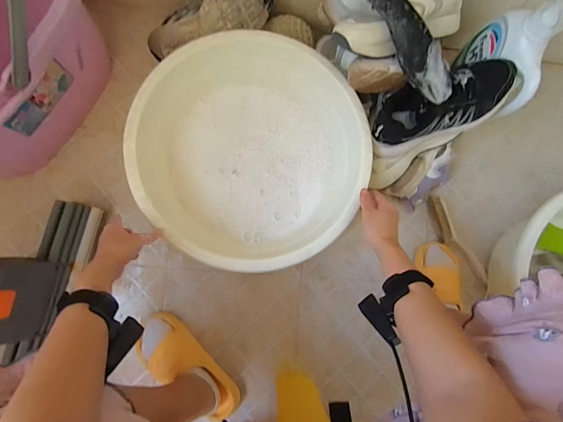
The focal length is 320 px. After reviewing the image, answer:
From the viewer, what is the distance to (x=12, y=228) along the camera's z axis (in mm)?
668

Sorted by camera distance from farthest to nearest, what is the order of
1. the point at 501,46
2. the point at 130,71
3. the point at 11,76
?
1. the point at 130,71
2. the point at 501,46
3. the point at 11,76

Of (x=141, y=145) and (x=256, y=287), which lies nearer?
(x=141, y=145)

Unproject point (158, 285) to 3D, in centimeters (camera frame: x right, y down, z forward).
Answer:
(-26.8, 16.2, 70.2)

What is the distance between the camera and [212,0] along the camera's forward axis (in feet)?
2.049

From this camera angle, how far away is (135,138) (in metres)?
0.567

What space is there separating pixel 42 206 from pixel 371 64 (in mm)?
712

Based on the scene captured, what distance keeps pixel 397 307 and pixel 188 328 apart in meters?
0.463

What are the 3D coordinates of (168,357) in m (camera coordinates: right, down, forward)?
(-0.220, 0.284, 0.626)

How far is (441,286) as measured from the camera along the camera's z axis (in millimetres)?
712

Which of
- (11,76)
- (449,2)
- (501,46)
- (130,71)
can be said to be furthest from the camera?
(130,71)

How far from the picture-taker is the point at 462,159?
2.590ft

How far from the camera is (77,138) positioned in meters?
0.709

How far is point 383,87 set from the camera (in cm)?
60.5

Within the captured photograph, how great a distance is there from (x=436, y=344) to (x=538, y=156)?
28.50 inches

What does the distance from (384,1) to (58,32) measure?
0.516 meters

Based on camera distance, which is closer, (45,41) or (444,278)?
(45,41)

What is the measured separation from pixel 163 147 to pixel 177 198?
10.3 centimetres

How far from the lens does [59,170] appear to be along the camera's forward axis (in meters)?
0.694

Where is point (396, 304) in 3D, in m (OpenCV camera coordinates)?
(0.150, 0.123, 0.421)

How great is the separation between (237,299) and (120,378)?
0.275 metres

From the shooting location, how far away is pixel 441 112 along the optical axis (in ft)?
1.919
